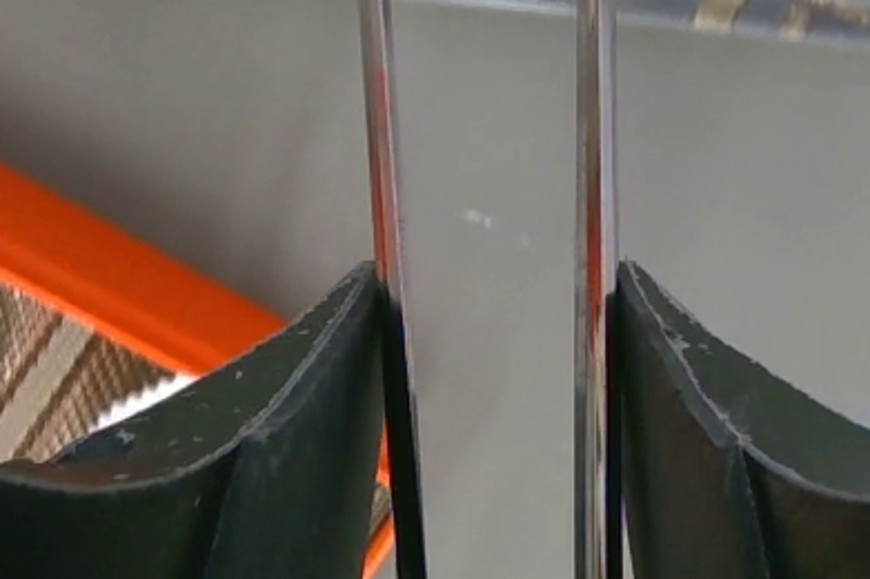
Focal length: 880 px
I need the distance between the fingertips and the box at pixel <10, 221>. A rough figure will do.
158 millimetres
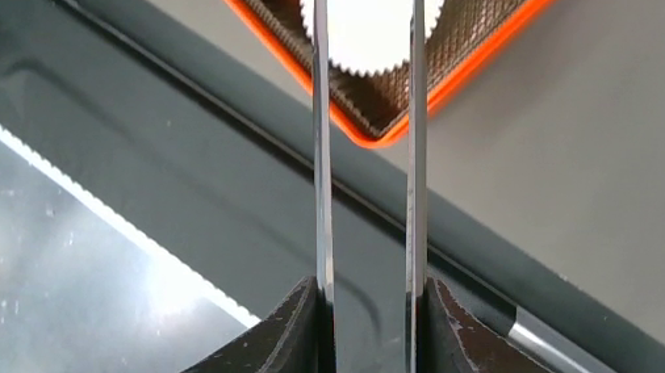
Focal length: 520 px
I need the distance between the fingertips and the empty cup at pixel <368, 7>. A rough figure will do.
155 millimetres
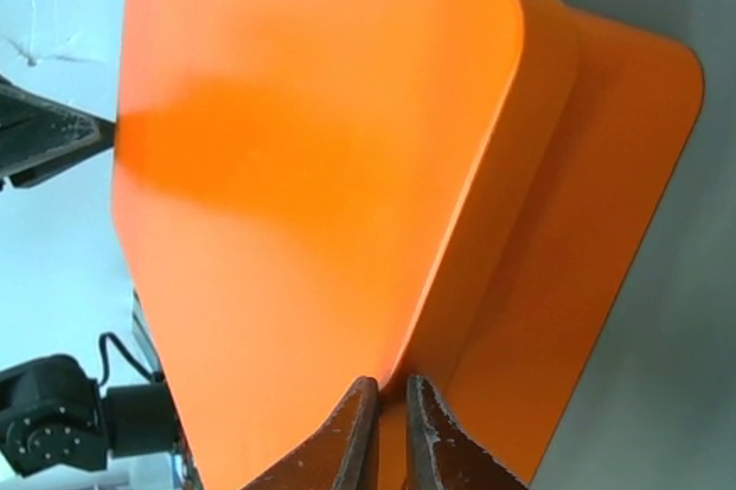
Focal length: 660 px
I need the distance between the fingertips and the lid at pixel <309, 143>. A rough figure will do.
76 millimetres
